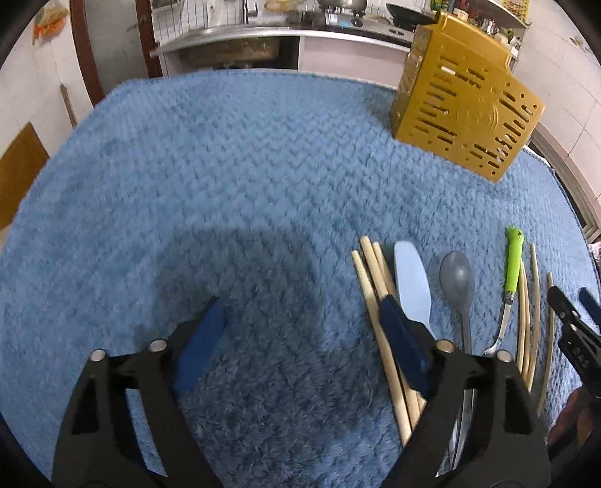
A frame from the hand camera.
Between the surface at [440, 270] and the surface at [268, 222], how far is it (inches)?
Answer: Straight line: 4.6 in.
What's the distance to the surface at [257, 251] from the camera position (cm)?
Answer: I'd estimate 13.8 cm.
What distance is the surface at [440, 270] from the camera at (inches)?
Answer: That's 5.1 in.
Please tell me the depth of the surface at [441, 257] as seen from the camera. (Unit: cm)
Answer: Estimated at 14.5 cm.
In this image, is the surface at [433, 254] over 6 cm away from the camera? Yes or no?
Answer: Yes.
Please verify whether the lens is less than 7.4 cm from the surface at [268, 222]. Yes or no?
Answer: No.
